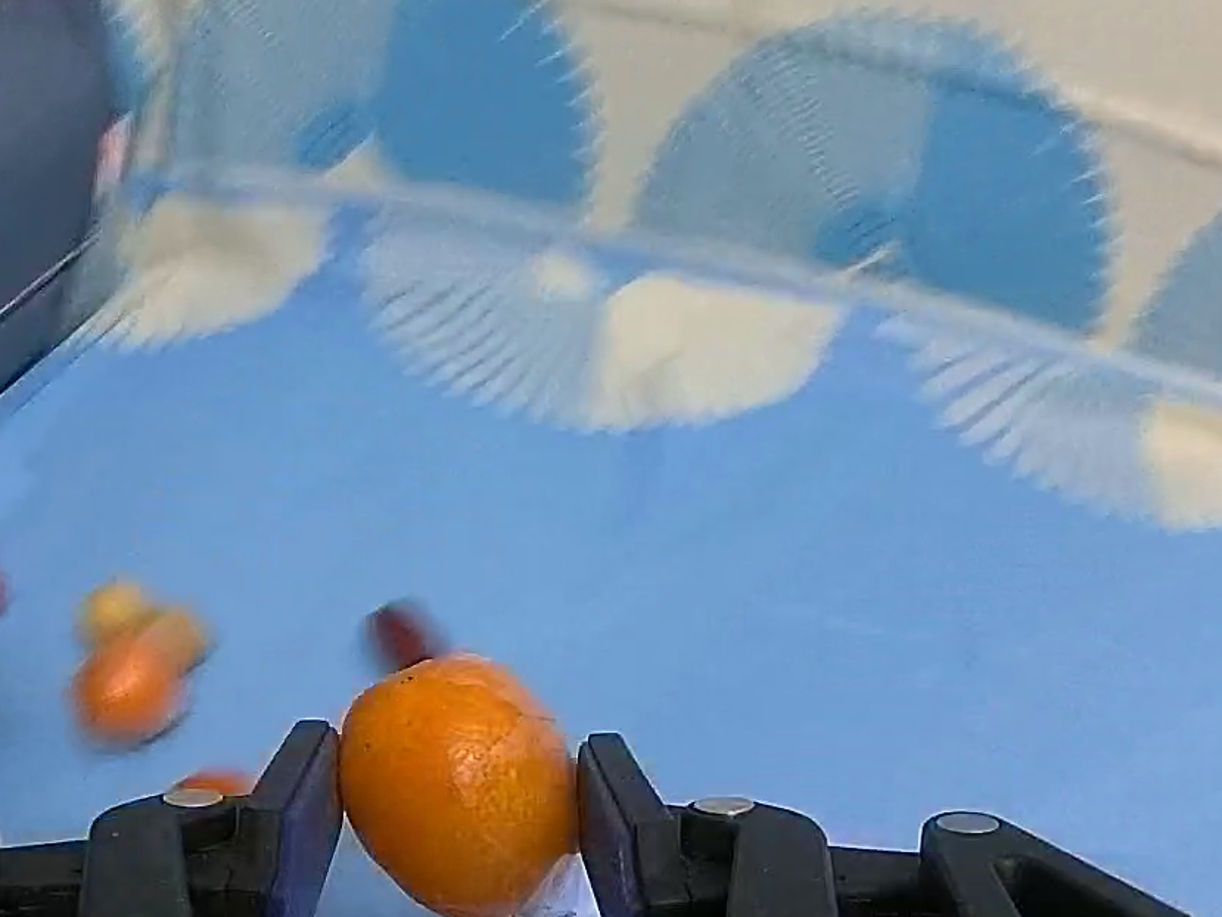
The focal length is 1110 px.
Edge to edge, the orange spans 0.03 m.
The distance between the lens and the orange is 0.13 m.
